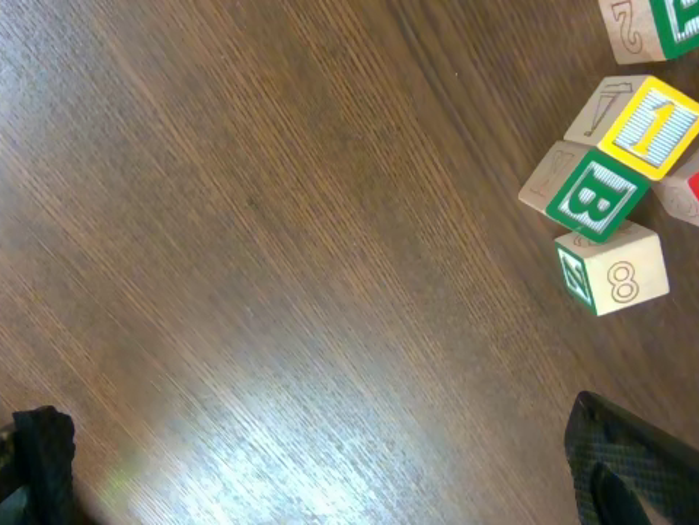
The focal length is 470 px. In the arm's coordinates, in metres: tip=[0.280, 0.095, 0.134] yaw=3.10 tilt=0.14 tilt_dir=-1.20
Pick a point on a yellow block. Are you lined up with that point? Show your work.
Yellow block: pixel (658, 124)
Going straight down, the gripper lands at: (320, 238)
Offset right in the picture ≈ 0.128 m
Offset up in the picture ≈ 0.057 m
Picture right, in the arm's axes = (cos(yaw), sin(yaw)) = (cos(3.10), sin(3.10)) = (-0.999, 0.042)
Picture up, in the arm's axes = (-sin(yaw), cos(yaw)) = (-0.042, -0.999)
Move = offset right × picture right + offset up × picture up = 0.128 × (-0.999, 0.042) + 0.057 × (-0.042, -0.999) = (-0.130, -0.052) m
Goal = tip + move = (0.280, 0.095) + (-0.130, -0.052) = (0.150, 0.043) m
Distance to move = √((-0.130)² + (-0.052)²) = 0.140 m
Lined up (within 0.02 m)? 0.140 ≥ 0.02, so no
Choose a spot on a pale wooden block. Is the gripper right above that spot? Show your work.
Pale wooden block: pixel (613, 270)
Going straight down, the gripper lands at: (320, 238)
Offset right in the picture ≈ 0.124 m
Offset up in the picture ≈ -0.002 m
Picture right, in the arm's axes = (cos(yaw), sin(yaw)) = (cos(3.10), sin(3.10)) = (-0.999, 0.042)
Picture up, in the arm's axes = (-sin(yaw), cos(yaw)) = (-0.042, -0.999)
Move = offset right × picture right + offset up × picture up = 0.124 × (-0.999, 0.042) + (-0.002) × (-0.042, -0.999) = (-0.124, 0.007) m
Goal = tip + move = (0.280, 0.095) + (-0.124, 0.007) = (0.156, 0.102) m
Distance to move = √((-0.124)² + 0.007²) = 0.124 m
Lined up (within 0.02 m)? 0.124 ≥ 0.02, so no
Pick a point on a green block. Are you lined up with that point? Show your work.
Green block: pixel (600, 194)
Going straight down, the gripper lands at: (320, 238)
Offset right in the picture ≈ 0.112 m
Offset up in the picture ≈ 0.030 m
Picture right, in the arm's axes = (cos(yaw), sin(yaw)) = (cos(3.10), sin(3.10)) = (-0.999, 0.042)
Picture up, in the arm's axes = (-sin(yaw), cos(yaw)) = (-0.042, -0.999)
Move = offset right × picture right + offset up × picture up = 0.112 × (-0.999, 0.042) + 0.030 × (-0.042, -0.999) = (-0.113, -0.025) m
Goal = tip + move = (0.280, 0.095) + (-0.113, -0.025) = (0.167, 0.070) m
Distance to move = √((-0.113)² + (-0.025)²) = 0.116 m
Lined up (within 0.02 m)? 0.116 ≥ 0.02, so no
